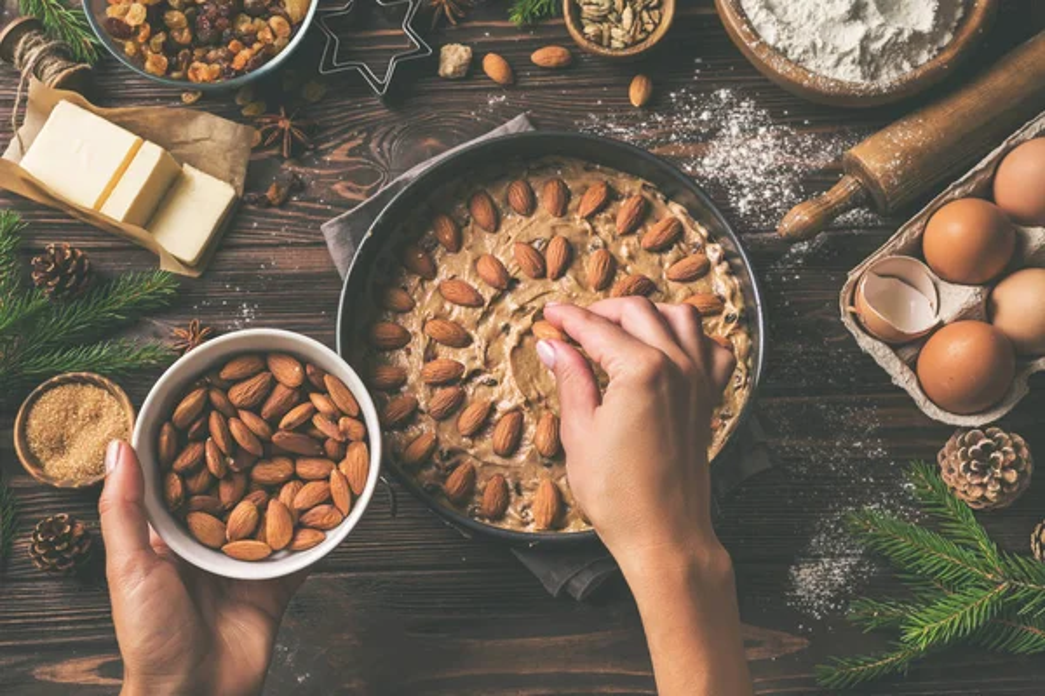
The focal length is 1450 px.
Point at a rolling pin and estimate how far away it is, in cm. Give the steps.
Location: (930, 143)
Edges: (784, 237), (1042, 70)
Size in pixels = sqrt((1042 - 784)^2 + (237 - 70)^2) = 307 px
True size: about 17.5 cm
Distance from the camera = focal length * true size / size in pixels = 1450 * 17.5 / 307 = 82.7 cm
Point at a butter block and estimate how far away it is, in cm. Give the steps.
Location: (80, 155)
Edges: (30, 145), (129, 164)
Size in pixels = sqrt((129 - 30)^2 + (164 - 145)^2) = 101 px
True size: about 5.8 cm
Distance from the camera = focal length * true size / size in pixels = 1450 * 5.8 / 101 = 83.3 cm
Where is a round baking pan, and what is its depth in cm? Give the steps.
Location: (533, 152)
Edges: (338, 329), (718, 211)
Size in pixels = sqrt((718 - 338)^2 + (329 - 211)^2) = 398 px
True size: about 22.0 cm
Distance from the camera = focal length * true size / size in pixels = 1450 * 22.0 / 398 = 80.2 cm
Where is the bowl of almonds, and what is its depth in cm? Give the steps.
Location: (258, 453)
Edges: (195, 564), (319, 343)
Size in pixels = sqrt((319 - 195)^2 + (564 - 343)^2) = 253 px
True size: about 13.1 cm
Distance from the camera = focal length * true size / size in pixels = 1450 * 13.1 / 253 = 75.1 cm
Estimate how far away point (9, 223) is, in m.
0.847
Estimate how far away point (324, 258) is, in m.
0.859
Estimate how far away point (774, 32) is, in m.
0.823
